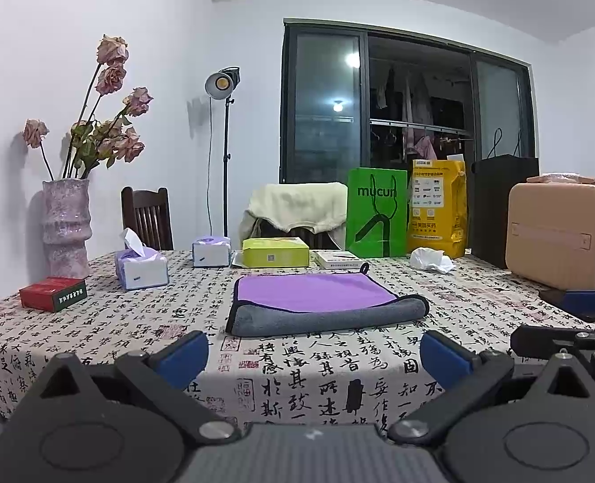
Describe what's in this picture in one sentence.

A robot's black and blue grippers face a table covered in a calligraphy-print cloth, with a partly rolled purple and grey cloth in the middle and tissue packs, a vase of dried-looking flowers, bags and a pinkish case around it.

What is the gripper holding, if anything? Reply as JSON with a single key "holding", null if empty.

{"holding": null}

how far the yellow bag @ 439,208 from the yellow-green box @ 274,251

about 51.6cm

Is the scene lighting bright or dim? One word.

Bright

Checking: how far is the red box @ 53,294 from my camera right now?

about 44.9cm

